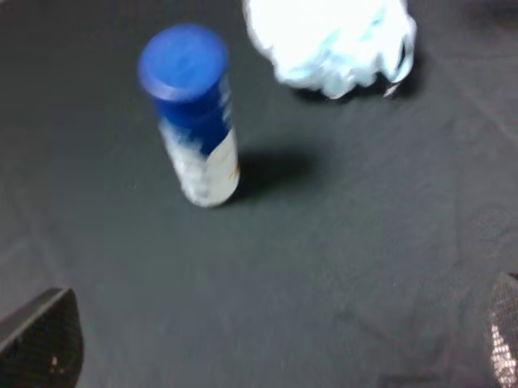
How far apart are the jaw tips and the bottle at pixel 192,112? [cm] Estimated at 19.5 cm.
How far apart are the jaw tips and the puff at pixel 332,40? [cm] Estimated at 33.4 cm.
